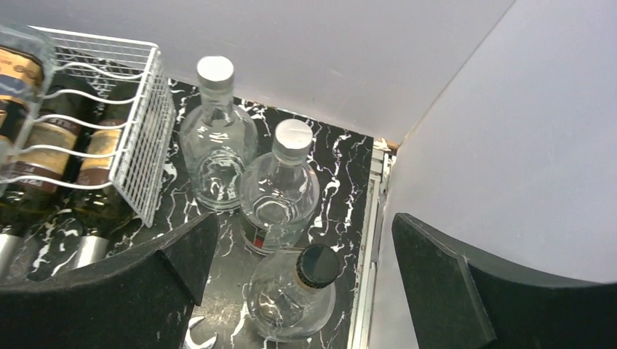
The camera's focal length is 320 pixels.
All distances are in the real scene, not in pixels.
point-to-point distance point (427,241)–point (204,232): 0.087 m.
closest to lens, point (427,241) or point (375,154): Point (427,241).
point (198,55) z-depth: 0.530 m.
